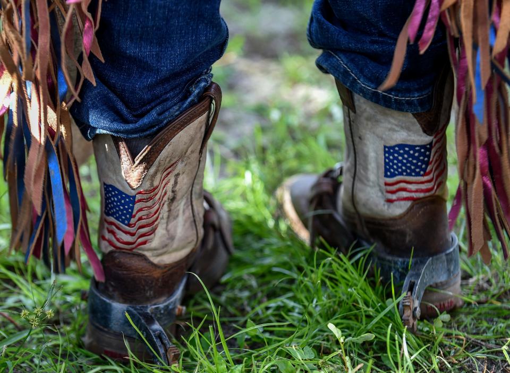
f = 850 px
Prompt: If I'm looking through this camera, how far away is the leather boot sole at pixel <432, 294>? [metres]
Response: 0.870 meters

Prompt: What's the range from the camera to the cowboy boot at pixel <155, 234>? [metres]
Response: 0.837 meters

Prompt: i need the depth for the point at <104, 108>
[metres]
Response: 0.780 meters

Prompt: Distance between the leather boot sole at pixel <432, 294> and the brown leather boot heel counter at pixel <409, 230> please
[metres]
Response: 0.070 meters

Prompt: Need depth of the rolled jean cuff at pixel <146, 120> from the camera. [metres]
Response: 0.773 meters

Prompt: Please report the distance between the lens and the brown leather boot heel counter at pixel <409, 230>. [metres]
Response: 0.868 meters

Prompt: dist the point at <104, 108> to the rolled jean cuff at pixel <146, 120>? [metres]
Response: 0.042 meters

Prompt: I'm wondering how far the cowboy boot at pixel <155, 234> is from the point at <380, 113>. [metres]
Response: 0.250 meters

